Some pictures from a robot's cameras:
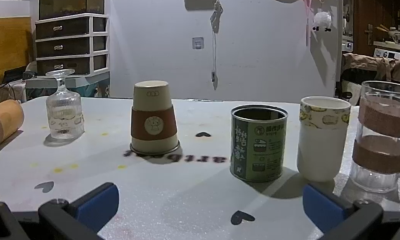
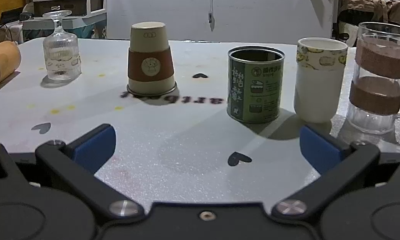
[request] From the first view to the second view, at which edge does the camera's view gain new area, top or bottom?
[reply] bottom
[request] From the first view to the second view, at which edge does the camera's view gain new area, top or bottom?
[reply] bottom
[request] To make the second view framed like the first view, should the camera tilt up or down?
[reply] up
